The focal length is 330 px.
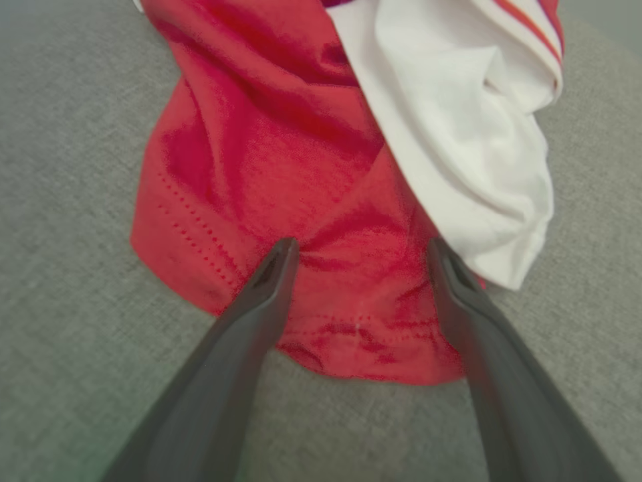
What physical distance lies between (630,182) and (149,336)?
13.8 centimetres

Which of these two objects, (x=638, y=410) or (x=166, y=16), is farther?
(x=166, y=16)

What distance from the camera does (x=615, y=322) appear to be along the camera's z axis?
0.241 feet

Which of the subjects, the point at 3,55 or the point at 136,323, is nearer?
the point at 136,323

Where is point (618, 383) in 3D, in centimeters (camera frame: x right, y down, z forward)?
(6.8, 3.3, 6.8)

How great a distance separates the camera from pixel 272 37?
84 millimetres

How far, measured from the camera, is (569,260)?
0.258ft

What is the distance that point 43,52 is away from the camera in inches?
3.46

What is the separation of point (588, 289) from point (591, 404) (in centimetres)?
2.7

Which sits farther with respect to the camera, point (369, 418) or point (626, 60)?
point (626, 60)

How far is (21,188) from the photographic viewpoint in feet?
0.242

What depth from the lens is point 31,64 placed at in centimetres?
8.6

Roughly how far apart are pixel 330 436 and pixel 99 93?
3.82 inches

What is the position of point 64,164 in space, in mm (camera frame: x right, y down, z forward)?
(-58, -17, 77)

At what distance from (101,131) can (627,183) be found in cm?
15.0

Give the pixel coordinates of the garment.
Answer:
(272, 153)

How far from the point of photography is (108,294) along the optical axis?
0.067 metres

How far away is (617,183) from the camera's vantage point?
0.299 feet
